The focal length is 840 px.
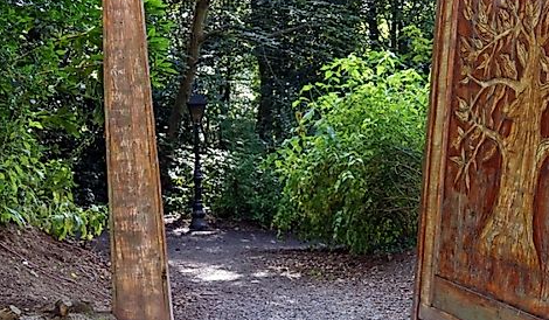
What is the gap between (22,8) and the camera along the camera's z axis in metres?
5.00

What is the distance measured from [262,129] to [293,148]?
6077 mm

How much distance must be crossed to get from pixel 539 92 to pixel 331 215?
13.5ft

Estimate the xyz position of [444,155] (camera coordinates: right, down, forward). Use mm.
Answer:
(857, -21, 4193)

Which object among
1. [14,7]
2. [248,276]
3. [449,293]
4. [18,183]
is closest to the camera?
[449,293]

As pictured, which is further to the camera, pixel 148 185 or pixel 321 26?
pixel 321 26

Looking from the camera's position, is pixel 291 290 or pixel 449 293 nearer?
pixel 449 293

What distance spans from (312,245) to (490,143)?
473 cm

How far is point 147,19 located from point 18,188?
1820 mm

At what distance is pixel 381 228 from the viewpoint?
7.33 m

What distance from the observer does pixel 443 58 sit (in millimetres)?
4192

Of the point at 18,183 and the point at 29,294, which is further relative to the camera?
the point at 18,183

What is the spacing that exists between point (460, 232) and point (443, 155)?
1.33 feet

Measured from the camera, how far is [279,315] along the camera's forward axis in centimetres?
537

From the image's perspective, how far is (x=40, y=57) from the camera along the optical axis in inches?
226

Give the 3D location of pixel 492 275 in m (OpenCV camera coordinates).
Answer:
(1.02, 0.54, 3.87)

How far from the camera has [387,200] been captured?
7197 millimetres

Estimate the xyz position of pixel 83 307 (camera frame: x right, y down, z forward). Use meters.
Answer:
(-0.94, 0.73, 4.24)

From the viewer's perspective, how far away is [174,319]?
5132mm

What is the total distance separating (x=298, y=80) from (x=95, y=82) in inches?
286

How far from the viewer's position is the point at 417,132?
719 centimetres

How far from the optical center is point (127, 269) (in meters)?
4.34

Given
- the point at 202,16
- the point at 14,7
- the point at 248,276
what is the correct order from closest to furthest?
1. the point at 14,7
2. the point at 248,276
3. the point at 202,16
